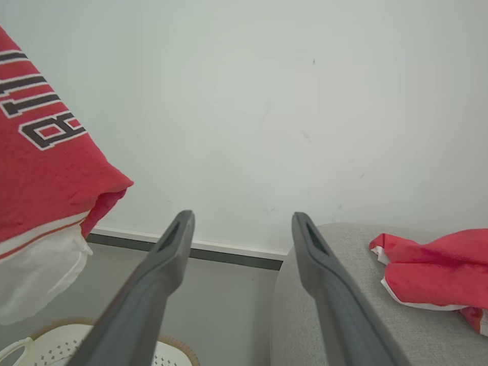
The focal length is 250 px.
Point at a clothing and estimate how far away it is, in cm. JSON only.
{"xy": [478, 273], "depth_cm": 22.4}
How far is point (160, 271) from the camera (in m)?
0.08
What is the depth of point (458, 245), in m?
0.25
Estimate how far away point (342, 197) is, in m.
0.67
